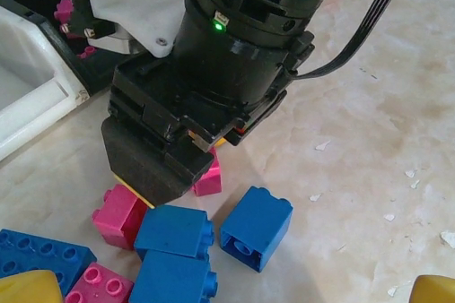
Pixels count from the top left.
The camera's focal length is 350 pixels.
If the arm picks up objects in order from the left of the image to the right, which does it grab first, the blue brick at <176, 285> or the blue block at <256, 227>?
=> The blue brick
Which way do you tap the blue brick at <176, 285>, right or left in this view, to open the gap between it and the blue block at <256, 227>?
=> Left
